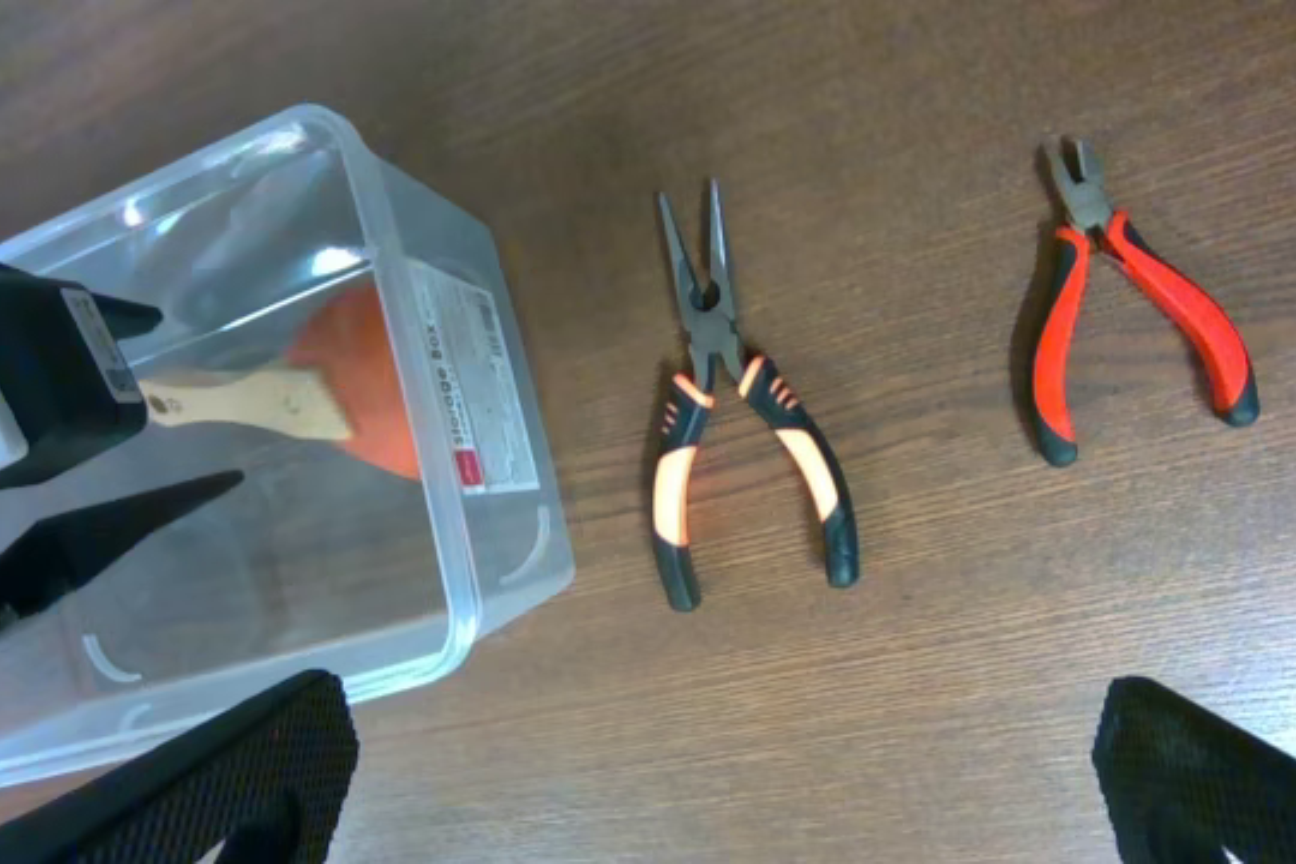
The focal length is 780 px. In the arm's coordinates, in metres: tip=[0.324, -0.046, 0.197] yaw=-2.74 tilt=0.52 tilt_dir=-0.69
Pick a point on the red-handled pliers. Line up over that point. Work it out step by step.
Red-handled pliers: at (1179, 298)
Spot straight below the gripper: (862, 539)
Offset right in the image ≈ 0.104 m
Offset up in the image ≈ 0.084 m
Image right, in the arm's axes = (cos(yaw), sin(yaw)) = (cos(-2.74), sin(-2.74)) = (-0.920, -0.391)
Image up, in the arm's axes = (-sin(yaw), cos(yaw)) = (0.391, -0.920)
Move = offset right × image right + offset up × image up = 0.104 × (-0.920, -0.391) + 0.084 × (0.391, -0.920) = (-0.063, -0.118) m
New position = tip + move = (0.324, -0.046) + (-0.063, -0.118) = (0.261, -0.164) m
Length of the move = √((-0.063)² + (-0.118)²) = 0.134 m
Lined up already (within 0.02 m)? 0.134 ≥ 0.02, so no
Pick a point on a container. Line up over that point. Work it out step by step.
Container: at (349, 567)
Spot straight below the gripper: (862, 539)
Offset right in the image ≈ -0.233 m
Offset up in the image ≈ -0.024 m
Image right, in the arm's axes = (cos(yaw), sin(yaw)) = (cos(-2.74), sin(-2.74)) = (-0.920, -0.391)
Image up, in the arm's axes = (-sin(yaw), cos(yaw)) = (0.391, -0.920)
Move = offset right × image right + offset up × image up = -0.233 × (-0.920, -0.391) + (-0.024) × (0.391, -0.920) = (0.205, 0.113) m
New position = tip + move = (0.324, -0.046) + (0.205, 0.113) = (0.529, 0.067) m
Length of the move = √(0.205² + 0.113²) = 0.234 m
Lined up already (within 0.02 m)? 0.234 ≥ 0.02, so no
